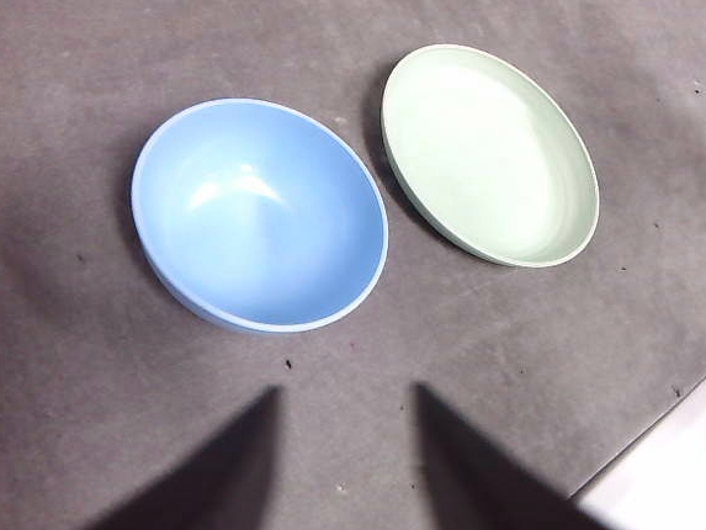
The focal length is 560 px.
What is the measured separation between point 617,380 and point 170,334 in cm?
32.6

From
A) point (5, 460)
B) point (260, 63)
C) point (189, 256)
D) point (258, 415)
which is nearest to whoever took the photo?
point (258, 415)

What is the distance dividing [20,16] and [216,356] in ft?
0.779

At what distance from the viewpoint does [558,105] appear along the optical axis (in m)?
0.541

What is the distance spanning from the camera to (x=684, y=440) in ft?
1.405

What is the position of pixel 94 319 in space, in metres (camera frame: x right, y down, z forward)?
(-0.132, 0.028, 0.285)

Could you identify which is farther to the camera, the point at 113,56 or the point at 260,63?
the point at 260,63

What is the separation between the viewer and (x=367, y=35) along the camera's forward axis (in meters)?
0.463

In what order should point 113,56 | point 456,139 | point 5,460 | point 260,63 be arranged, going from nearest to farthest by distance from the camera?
point 5,460 → point 113,56 → point 260,63 → point 456,139

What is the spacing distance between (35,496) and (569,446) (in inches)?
12.46

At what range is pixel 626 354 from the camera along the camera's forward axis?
441 millimetres

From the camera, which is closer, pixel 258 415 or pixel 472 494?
pixel 472 494

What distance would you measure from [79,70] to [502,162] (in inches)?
12.47

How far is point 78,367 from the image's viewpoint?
0.273 metres

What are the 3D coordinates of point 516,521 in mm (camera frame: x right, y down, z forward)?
(21, 33, 72)

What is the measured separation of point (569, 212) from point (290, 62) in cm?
25.4

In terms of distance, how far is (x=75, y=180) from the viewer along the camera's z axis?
0.311m

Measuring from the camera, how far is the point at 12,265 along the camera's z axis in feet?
0.914

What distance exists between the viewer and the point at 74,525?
0.247 m

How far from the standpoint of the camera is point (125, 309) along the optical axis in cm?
29.4

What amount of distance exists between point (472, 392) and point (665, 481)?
6.59 inches

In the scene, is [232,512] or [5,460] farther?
[5,460]

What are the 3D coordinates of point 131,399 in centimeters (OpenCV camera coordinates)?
(-11.0, 6.7, 27.7)
